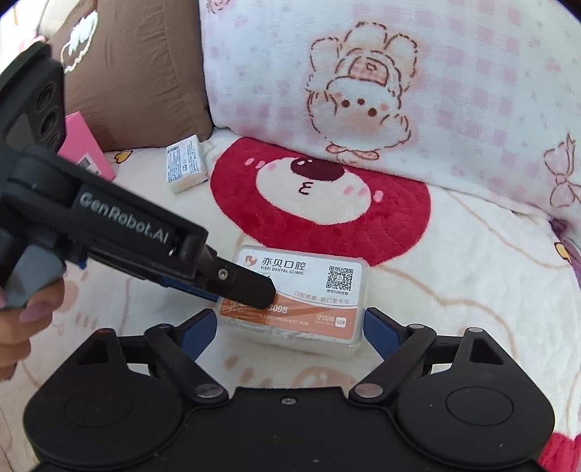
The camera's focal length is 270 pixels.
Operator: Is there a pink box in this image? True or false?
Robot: true
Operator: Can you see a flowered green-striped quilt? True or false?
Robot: false
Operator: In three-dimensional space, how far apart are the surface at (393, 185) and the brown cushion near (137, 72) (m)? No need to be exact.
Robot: That's roughly 0.32 m.
